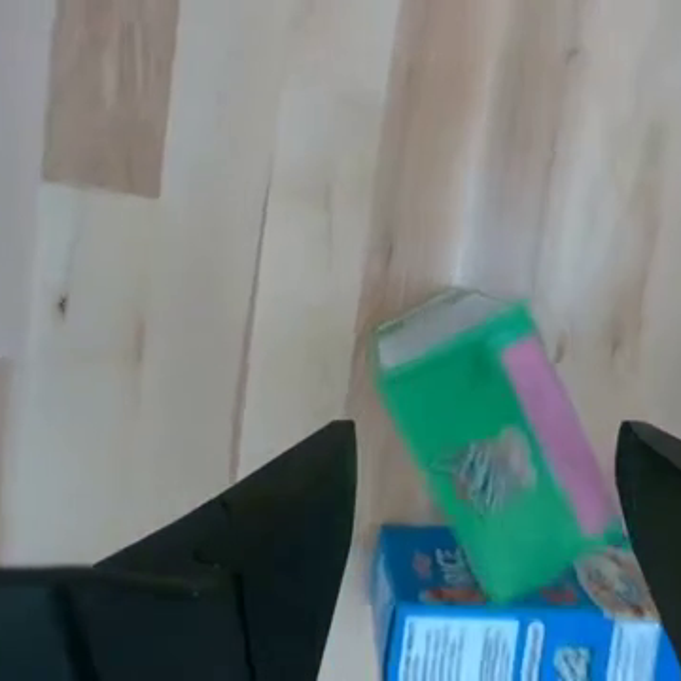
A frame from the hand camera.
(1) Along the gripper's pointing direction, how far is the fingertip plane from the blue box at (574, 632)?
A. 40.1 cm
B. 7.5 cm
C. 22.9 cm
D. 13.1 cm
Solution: B
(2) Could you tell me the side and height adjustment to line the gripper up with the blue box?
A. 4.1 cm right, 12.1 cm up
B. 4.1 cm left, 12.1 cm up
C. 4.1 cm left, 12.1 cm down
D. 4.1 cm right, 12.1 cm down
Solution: D
